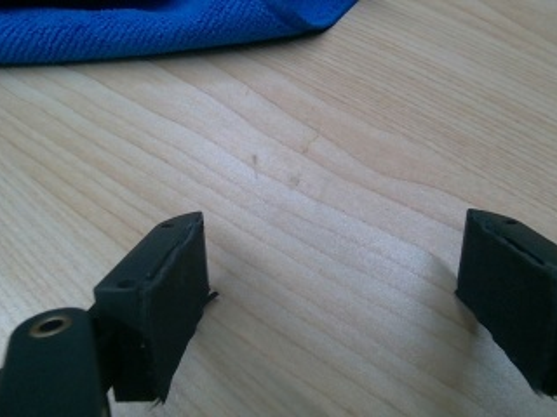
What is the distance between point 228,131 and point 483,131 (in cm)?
9.0

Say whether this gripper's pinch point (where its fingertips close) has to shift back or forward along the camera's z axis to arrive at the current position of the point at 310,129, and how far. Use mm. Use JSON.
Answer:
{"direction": "forward", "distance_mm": 22}

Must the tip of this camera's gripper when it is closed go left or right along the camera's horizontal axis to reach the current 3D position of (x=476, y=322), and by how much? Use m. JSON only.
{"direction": "right", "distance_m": 0.037}

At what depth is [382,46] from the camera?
0.15m

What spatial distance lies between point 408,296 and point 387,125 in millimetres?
62

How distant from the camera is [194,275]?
3.21 inches

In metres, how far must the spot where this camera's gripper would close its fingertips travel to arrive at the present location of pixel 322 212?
0.008

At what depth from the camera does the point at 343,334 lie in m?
0.10

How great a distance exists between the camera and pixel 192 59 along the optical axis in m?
0.15

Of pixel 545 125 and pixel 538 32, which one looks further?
pixel 538 32

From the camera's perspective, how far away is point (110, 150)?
13.3 centimetres

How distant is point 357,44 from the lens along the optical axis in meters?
0.15

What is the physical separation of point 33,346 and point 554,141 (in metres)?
0.16

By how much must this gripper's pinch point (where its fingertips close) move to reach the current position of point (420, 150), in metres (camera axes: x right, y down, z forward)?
(0.033, -0.027, 0.016)

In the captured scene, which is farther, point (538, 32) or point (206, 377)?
point (538, 32)

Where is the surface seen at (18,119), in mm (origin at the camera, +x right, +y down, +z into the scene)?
(-94, -33, 143)

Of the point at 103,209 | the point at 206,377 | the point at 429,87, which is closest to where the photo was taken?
the point at 206,377

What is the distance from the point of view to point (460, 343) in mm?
95

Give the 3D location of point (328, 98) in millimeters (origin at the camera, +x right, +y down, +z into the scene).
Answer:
(19, -41, 141)

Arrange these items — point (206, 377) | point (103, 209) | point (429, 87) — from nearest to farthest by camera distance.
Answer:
point (206, 377), point (103, 209), point (429, 87)

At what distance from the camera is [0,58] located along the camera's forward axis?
0.499 feet

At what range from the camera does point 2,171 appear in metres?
0.13

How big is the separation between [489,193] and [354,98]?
59 mm

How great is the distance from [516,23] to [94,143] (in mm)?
179

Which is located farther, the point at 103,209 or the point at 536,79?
the point at 536,79

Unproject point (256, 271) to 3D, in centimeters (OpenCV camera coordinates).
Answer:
(-0.6, 1.8, 10.8)

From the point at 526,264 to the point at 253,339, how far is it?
66 mm
